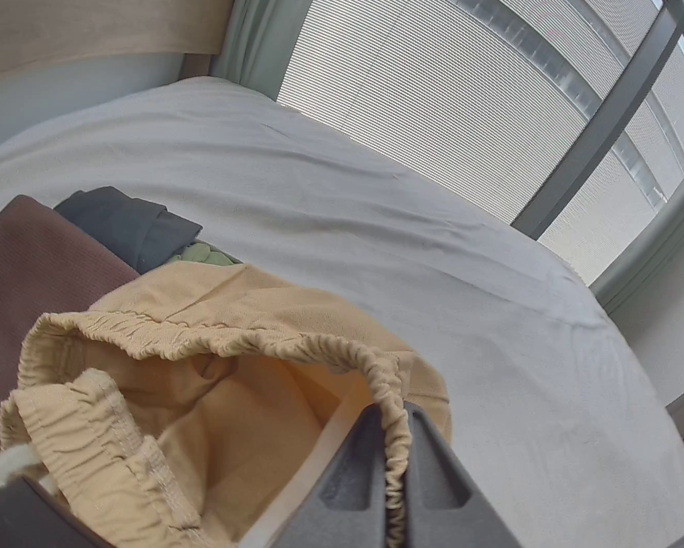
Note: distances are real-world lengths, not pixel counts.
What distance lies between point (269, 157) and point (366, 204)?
212mm

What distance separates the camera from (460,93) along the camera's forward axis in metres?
0.905

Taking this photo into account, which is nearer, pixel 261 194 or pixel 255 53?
pixel 261 194

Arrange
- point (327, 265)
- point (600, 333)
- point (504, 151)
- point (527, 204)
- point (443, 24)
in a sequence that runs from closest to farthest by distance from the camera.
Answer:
point (327, 265) < point (600, 333) < point (443, 24) < point (504, 151) < point (527, 204)

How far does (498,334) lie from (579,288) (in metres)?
0.948

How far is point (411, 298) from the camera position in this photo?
37.0 centimetres

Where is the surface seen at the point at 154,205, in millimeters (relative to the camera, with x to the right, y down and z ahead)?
(-178, -62, 227)

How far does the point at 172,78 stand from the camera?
0.643 meters

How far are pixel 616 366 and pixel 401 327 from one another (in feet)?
2.575

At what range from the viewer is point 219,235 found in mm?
301

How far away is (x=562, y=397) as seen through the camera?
0.335 meters

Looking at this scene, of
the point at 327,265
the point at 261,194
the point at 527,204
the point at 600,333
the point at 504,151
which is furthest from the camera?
the point at 527,204

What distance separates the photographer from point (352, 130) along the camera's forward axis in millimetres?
1043

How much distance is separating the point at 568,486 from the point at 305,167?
695mm

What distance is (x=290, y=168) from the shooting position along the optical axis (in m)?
0.503

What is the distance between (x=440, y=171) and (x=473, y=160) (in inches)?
6.66

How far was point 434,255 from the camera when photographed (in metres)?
0.493

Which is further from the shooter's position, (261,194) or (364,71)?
(364,71)

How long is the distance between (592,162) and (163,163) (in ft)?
5.152

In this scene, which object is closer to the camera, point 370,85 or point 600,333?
point 600,333

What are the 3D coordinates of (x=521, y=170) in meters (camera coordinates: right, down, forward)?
(0.871, -0.518, 1.087)

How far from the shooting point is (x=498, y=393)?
0.981 feet

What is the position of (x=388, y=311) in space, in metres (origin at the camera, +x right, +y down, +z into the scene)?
(0.057, 0.047, 0.332)
